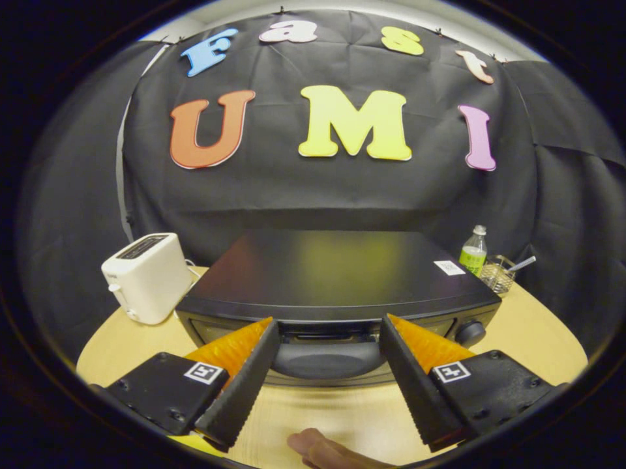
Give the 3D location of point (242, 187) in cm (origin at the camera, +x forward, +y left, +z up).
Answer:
(56.2, 19.9, 15.2)

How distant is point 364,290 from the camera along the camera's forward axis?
0.179 m

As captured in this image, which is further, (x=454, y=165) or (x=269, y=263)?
(x=454, y=165)

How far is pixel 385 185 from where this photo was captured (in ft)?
1.835

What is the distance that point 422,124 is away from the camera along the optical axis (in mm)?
528

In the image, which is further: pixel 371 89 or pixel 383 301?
pixel 371 89

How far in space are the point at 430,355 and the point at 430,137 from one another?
69.4 centimetres

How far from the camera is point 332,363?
11.1 centimetres

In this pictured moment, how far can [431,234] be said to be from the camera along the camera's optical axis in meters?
0.593

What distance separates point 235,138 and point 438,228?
2.268ft

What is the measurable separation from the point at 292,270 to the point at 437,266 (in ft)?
0.546

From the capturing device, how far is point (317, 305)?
162 mm

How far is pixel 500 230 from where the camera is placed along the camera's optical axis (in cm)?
59.6

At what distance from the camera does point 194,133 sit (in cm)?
52.0

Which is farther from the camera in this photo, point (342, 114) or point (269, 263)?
point (342, 114)

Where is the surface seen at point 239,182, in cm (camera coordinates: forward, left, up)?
(56.0, 20.7, 16.7)

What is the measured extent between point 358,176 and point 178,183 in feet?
1.796
